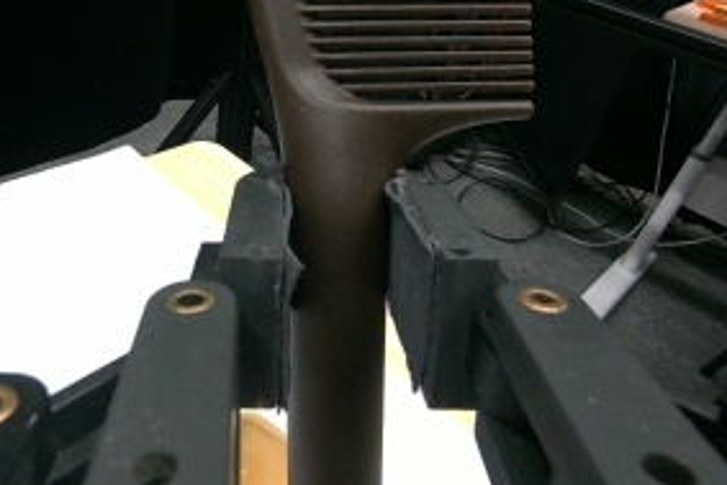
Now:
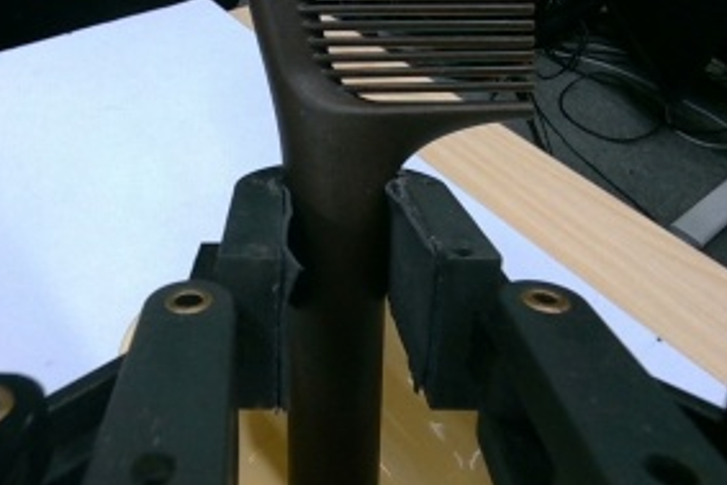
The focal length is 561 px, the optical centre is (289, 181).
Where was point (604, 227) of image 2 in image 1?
hidden
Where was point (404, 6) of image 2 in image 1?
moved
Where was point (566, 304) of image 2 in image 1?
on the gripper
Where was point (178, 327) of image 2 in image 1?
on the gripper
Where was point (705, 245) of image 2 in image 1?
hidden
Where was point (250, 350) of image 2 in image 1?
on the gripper
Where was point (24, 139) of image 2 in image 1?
out of view
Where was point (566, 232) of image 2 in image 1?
hidden
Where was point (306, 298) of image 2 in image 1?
on the gripper
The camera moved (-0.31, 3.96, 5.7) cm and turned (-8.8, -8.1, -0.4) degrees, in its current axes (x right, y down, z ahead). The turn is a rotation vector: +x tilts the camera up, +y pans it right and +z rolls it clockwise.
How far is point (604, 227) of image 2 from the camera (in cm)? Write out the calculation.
Same point in image 1: hidden, so can't triangulate
Estimated depth ≈ 33.0 cm
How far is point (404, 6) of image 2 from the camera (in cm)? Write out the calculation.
Same point in image 1: it moved, so can't triangulate
Estimated depth ≈ 8.0 cm
